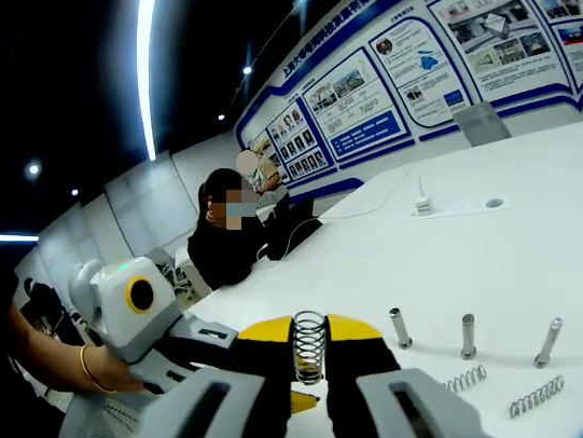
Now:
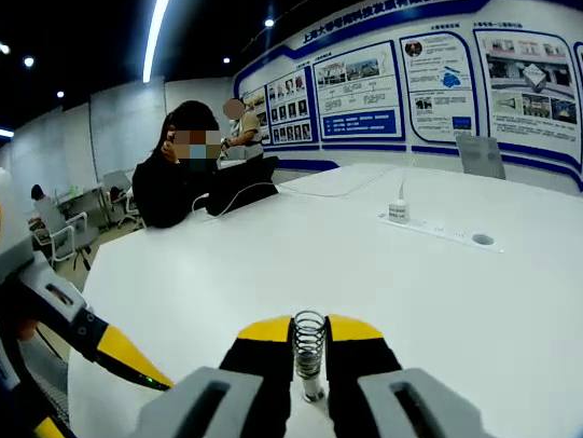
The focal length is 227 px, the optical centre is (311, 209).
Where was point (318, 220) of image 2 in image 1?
[365, 235]
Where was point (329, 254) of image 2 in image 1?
[383, 256]
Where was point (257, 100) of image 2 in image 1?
[263, 145]
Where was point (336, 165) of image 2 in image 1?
[361, 181]
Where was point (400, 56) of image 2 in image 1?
[375, 58]
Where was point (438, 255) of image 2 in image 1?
[462, 228]
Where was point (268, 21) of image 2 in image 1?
[246, 68]
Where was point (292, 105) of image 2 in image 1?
[298, 138]
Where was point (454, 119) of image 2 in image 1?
[445, 97]
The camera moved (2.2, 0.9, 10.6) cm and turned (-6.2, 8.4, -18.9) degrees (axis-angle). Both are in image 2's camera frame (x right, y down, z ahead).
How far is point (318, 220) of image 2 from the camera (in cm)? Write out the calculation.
Same point in image 1: (365, 235)
Lens distortion: small
Without the rotation = (365, 235) rotated by (6.2, -8.4, 18.9) degrees = (324, 221)
Parallax in x = 324 - 318 = 6 px, too small to triangulate
Depth: about 46.5 cm
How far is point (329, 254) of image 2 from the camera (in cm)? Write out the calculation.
Same point in image 1: (383, 256)
Lens distortion: small
Without the rotation = (383, 256) rotated by (6.2, -8.4, 18.9) degrees = (333, 245)
Parallax in y = 245 - 254 = -9 px, too small to triangulate
Depth: about 33.6 cm
